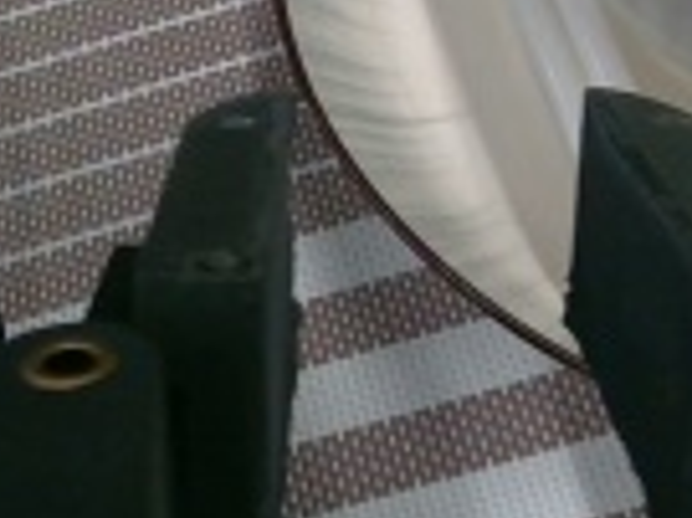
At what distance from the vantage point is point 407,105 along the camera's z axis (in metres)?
0.18

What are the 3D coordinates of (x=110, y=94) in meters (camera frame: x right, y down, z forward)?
(-0.044, -0.031, 0.207)

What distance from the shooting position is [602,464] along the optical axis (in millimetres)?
173

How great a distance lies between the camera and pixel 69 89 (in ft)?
0.69

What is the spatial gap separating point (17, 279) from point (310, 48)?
69 millimetres

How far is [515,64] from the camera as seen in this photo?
0.19 m

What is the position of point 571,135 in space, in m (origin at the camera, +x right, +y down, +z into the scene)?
(0.036, -0.020, 0.179)

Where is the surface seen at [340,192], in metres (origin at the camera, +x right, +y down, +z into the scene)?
(-0.001, -0.012, 0.194)

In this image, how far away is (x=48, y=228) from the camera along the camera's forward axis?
200 mm

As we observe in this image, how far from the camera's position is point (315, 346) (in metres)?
0.19

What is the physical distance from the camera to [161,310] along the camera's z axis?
7.3 cm

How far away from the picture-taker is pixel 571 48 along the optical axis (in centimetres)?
17.9

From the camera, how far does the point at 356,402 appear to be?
182mm
